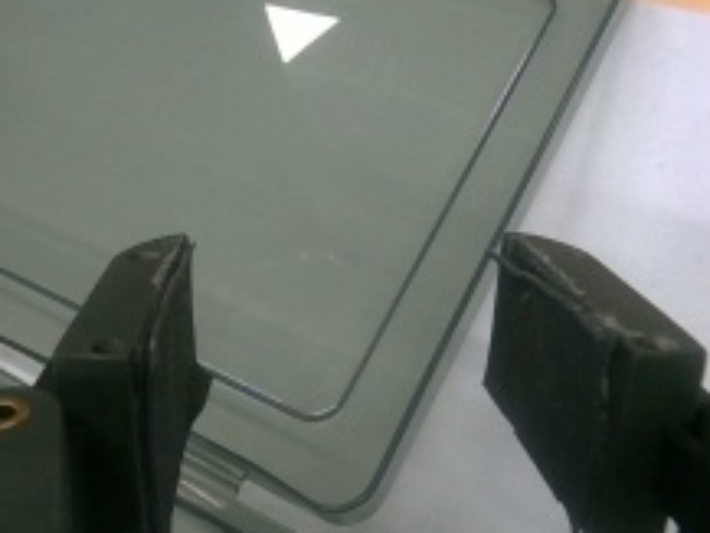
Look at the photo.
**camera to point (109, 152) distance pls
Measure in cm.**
17.7 centimeters.

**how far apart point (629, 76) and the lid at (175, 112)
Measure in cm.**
10.4 centimeters.

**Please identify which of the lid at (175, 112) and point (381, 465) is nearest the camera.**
Point (381, 465).

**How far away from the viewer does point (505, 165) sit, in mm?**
152 millimeters.

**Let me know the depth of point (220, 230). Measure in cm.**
16.1 centimeters.

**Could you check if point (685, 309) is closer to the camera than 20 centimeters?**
Yes.

